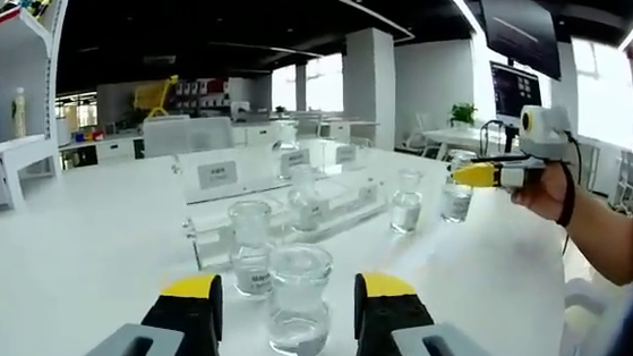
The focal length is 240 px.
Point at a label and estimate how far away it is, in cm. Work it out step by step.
Position in the image: (215, 175)
Edges: (198, 178), (236, 172)
Apparent size = √((236 - 198)² + (178 - 172)²) = 38 px
Real size ≈ 5.0 cm
Depth = focal length · real size / apparent size = 240 · 5.0 / 38 = 31.6 cm
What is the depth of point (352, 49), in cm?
412.2
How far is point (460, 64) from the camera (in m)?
3.482
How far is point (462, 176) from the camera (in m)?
0.228
